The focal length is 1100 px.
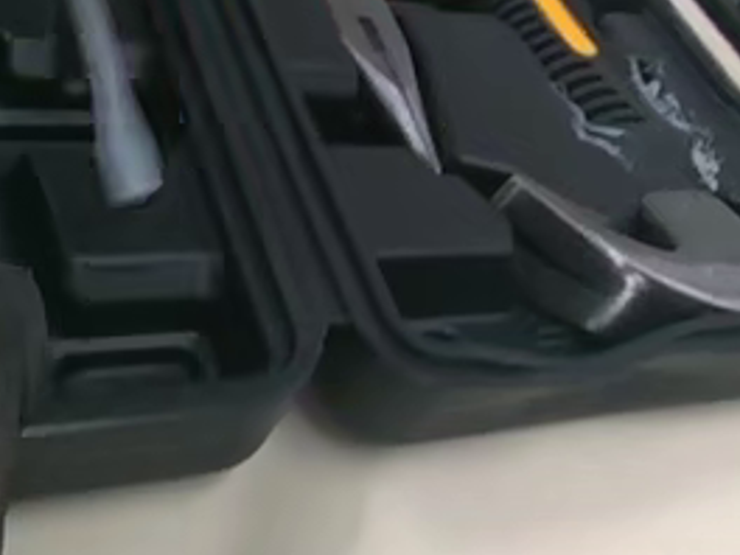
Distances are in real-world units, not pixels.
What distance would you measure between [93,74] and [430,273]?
0.081m

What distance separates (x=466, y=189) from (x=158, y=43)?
74 mm

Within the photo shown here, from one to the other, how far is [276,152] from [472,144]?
51 millimetres

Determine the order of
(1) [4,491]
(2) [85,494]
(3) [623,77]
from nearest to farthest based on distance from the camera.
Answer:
(1) [4,491] < (2) [85,494] < (3) [623,77]

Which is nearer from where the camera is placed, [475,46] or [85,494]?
[85,494]

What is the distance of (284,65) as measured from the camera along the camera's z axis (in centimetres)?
23.9

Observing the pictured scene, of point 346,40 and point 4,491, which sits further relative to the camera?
point 346,40

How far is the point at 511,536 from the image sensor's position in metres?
0.212

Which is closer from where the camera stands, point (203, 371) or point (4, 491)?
point (4, 491)

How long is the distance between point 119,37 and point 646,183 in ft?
0.425

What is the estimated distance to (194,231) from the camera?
0.211 metres

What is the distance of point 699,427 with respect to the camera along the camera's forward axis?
0.818 ft

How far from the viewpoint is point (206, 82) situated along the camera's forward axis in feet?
0.748

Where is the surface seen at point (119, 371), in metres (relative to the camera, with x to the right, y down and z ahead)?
(-0.045, 0.016, 0.197)

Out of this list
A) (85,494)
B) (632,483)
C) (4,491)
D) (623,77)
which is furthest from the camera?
(623,77)

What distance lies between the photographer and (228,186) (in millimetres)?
215

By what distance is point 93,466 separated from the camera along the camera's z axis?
177mm

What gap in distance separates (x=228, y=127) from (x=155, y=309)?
4.2cm

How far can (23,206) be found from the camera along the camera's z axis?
0.683 ft

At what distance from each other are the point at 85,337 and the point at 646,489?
117mm

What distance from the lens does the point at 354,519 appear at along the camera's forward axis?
20.2cm

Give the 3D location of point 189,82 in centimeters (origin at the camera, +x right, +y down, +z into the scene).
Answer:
(-3.8, -4.1, 23.0)

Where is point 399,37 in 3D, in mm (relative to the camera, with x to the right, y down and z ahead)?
(7, -59, 269)
